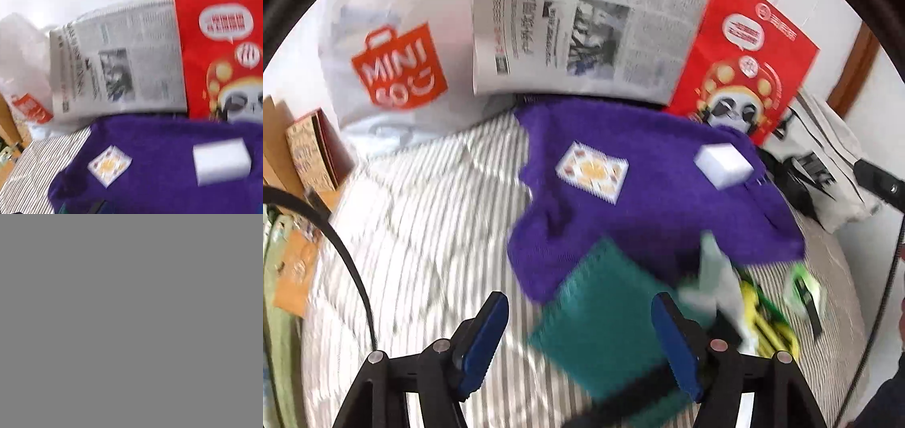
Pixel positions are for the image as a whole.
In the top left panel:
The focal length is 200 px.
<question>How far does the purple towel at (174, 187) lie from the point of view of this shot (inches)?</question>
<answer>Looks like 11 in.</answer>
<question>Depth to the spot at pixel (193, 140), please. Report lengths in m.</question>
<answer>I'd estimate 0.34 m.</answer>
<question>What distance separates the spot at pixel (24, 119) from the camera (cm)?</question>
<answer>Depth: 48 cm.</answer>
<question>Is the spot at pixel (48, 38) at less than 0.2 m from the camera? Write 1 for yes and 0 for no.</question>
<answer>0</answer>
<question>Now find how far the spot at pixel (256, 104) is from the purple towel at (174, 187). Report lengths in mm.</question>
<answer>I'd say 185 mm.</answer>
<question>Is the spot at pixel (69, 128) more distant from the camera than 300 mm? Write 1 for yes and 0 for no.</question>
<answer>1</answer>
